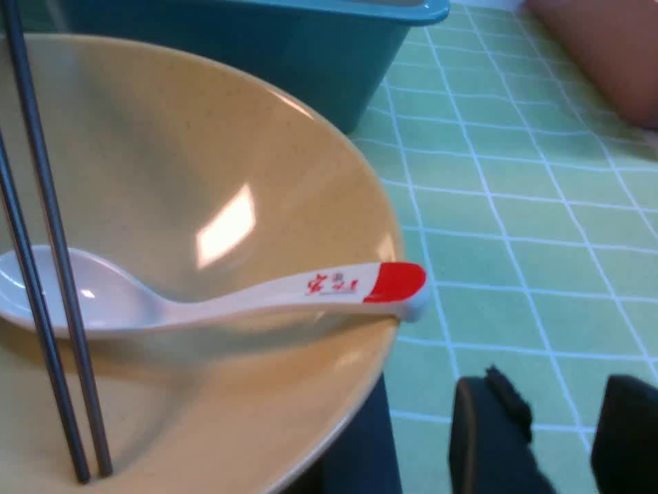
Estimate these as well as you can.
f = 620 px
| measured depth of the spot at (191, 212) (inches) | 10.2 |
| tan bowl visible | true |
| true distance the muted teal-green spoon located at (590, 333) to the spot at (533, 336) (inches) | no muted teal-green spoon in view |
